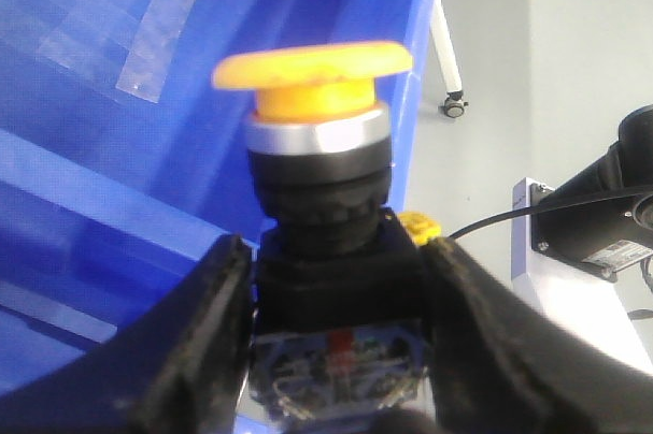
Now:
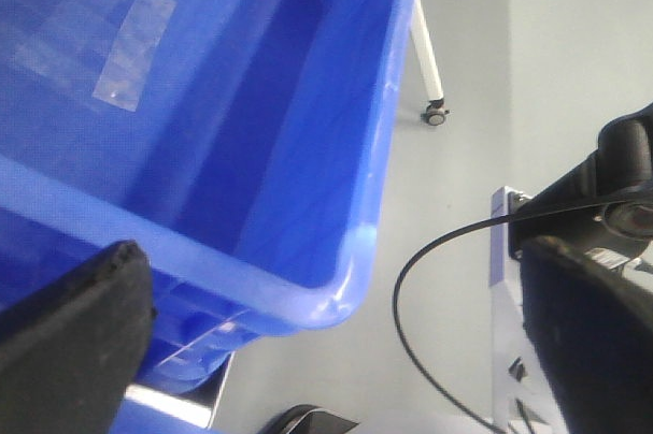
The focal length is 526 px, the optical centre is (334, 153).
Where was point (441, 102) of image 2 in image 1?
[460, 94]
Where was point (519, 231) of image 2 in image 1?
[541, 223]
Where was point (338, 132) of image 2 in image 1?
hidden
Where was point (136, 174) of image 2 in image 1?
[159, 165]
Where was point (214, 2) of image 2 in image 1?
out of view
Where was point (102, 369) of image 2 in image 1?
on the gripper
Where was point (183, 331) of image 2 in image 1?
hidden
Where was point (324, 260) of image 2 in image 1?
hidden
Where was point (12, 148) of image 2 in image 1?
[39, 139]
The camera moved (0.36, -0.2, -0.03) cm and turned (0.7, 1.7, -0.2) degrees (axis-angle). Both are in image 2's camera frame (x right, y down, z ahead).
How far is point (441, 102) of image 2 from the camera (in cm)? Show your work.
Same point in image 1: (460, 94)
Lens distortion: small
Corrected for the turn = (460, 94) rotated by (-0.7, -1.7, 0.2) degrees = (444, 101)
Disparity in x = 444 - 441 = 3 px, too small to triangulate
Estimated depth ≈ 126.5 cm
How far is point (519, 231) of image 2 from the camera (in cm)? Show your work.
Same point in image 1: (541, 223)
Lens distortion: small
Corrected for the turn = (541, 223) rotated by (-0.7, -1.7, 0.2) degrees = (523, 229)
Disparity in x = 523 - 519 = 4 px, too small to triangulate
Estimated depth ≈ 49.4 cm
